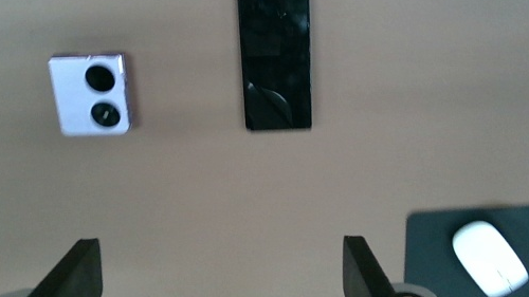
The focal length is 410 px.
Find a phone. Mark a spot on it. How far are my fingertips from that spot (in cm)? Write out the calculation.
Where the fingertips would meet: at (224, 245), depth ≈ 16.4 cm
Phone: at (273, 11), depth ≈ 41.3 cm
Forward = object depth - fingertip depth = 41.3 - 16.4 = 24.9 cm
Right of the fingertips ≈ 3.4 cm
Down from the fingertips ≈ -14.2 cm
Straight-line distance = √(forward² + right² + down²) = √(24.9² + 3.4² + (-14.2)²) = 28.9 cm
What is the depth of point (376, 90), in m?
0.44
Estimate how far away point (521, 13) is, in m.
0.42
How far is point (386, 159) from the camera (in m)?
0.47
